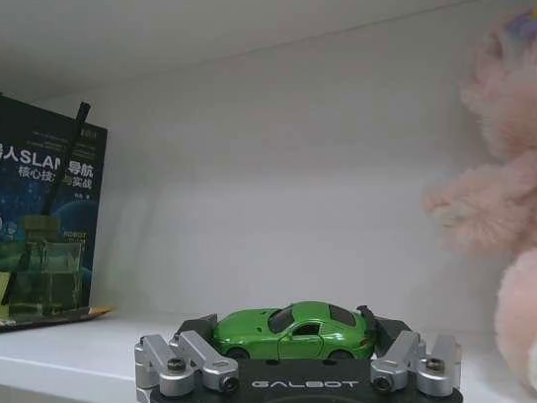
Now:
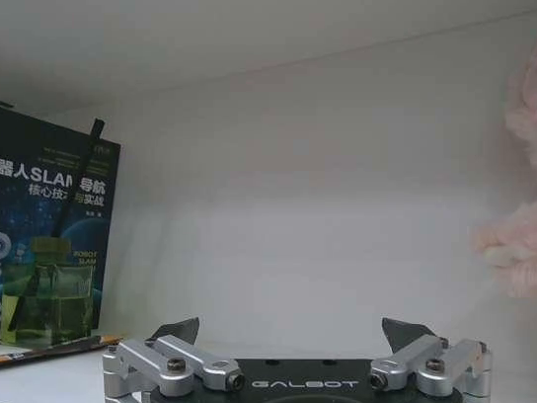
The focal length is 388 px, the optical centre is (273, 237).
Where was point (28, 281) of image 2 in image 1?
[19, 257]
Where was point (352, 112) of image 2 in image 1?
[325, 93]
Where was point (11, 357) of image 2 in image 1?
[3, 323]
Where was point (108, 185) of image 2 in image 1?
[95, 168]
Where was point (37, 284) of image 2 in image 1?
[27, 261]
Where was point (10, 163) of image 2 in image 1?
[0, 145]
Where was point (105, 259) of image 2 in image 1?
[94, 239]
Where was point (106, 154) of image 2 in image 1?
[93, 138]
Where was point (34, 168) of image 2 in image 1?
[23, 150]
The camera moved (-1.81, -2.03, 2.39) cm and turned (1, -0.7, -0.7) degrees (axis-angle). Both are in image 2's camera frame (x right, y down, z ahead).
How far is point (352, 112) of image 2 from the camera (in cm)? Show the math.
In image 1: (325, 93)
Lens distortion: small
Without the rotation = (325, 93) rotated by (-1, 0.7, 0.7) degrees = (331, 101)
Disparity in x = 331 - 352 = -21 px
Pixels from centre = 331 - 273 = 58 px
Depth = (focal length × move right - pixels from centre × move ahead) / disparity = (388 × (-1.81) - 58 × 2.39) / (-21) = (-702.28 - 138.62) / (-21) = -840.9 / (-21) = 40.0 cm
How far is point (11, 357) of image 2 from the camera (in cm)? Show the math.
In image 1: (3, 323)
Lens distortion: small
Without the rotation = (3, 323) rotated by (-1, 0.7, 0.7) degrees = (8, 326)
Disparity in y = 326 - 357 = -31 px
Pixels from centre = 326 - 237 = 89 px
Depth = (focal length × move down - pixels from centre × move ahead) / disparity = (388 × (-2.03) - 89 × 2.39) / (-31) = (-787.64 - 212.71) / (-31) = -1000.35 / (-31) = 32.3 cm
